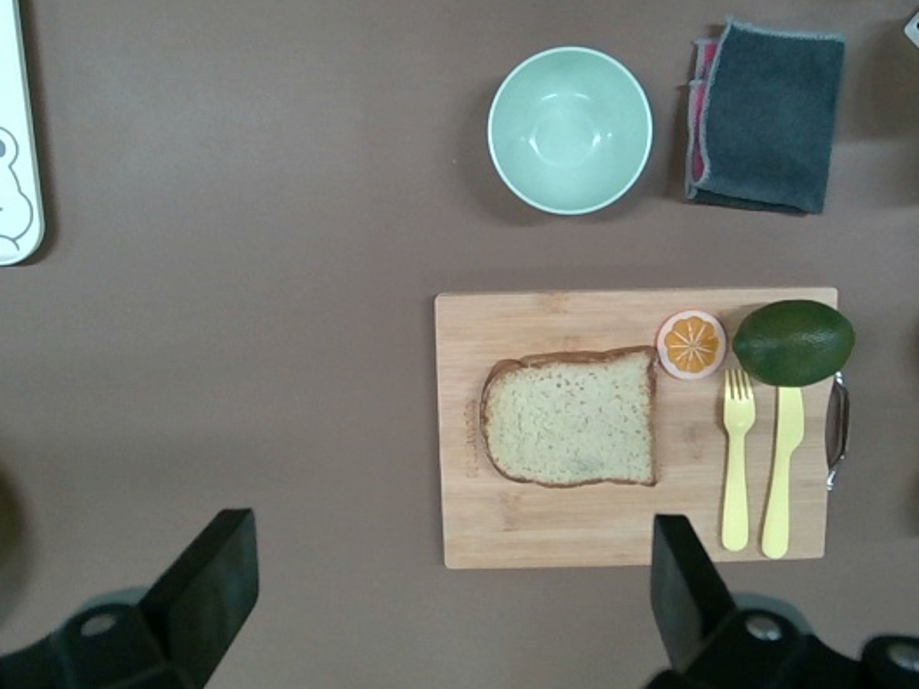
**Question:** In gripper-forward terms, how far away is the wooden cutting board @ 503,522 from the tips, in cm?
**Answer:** Approx. 39.3cm

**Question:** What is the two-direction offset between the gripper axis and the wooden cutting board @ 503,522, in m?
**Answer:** Right 0.013m, then down 0.190m

